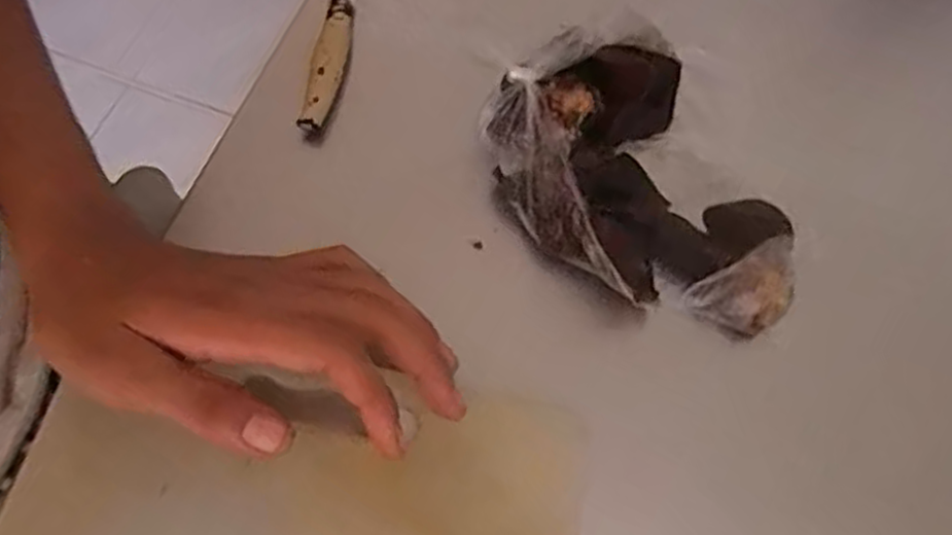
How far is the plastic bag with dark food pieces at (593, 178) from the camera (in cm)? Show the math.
Endpoints: (552, 37), (757, 336)
Actual span ≈ 17.7 cm
Span in the image = √((757 − 552)² + (336 − 37)²) = 363 px
Focal length ≈ 780 px
Depth = focal length × actual span ÷ span in the image = 780 × 17.7 ÷ 363 = 38.0 cm
